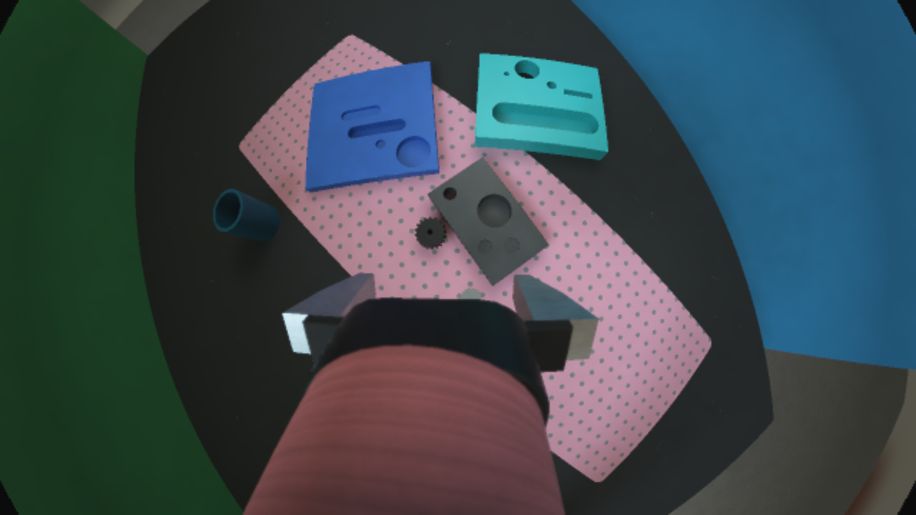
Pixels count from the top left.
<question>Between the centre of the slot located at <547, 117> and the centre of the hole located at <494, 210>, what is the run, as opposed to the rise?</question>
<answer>12.7 cm</answer>
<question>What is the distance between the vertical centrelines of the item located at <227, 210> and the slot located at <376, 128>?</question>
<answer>18.5 cm</answer>
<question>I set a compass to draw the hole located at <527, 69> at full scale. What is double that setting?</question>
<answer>3.1 cm</answer>
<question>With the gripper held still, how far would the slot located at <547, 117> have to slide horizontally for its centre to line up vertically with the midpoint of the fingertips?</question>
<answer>21.4 cm</answer>
